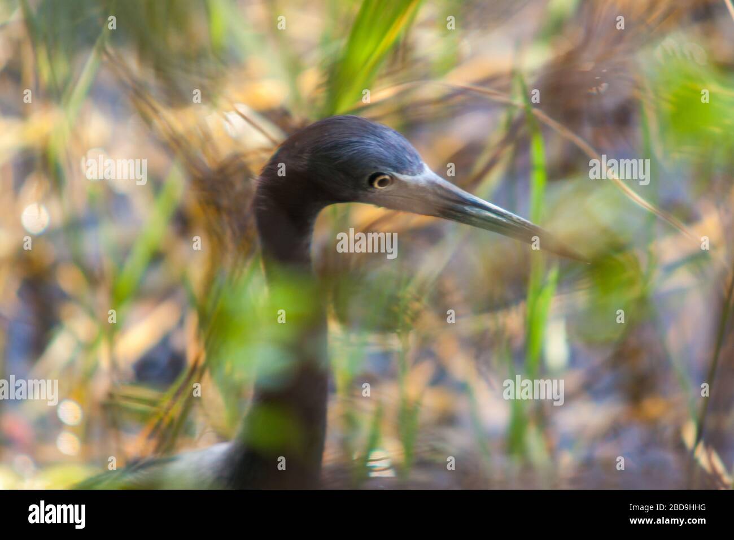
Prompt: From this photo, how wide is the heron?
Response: 16 cm.

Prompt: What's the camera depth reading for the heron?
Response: 41 cm.

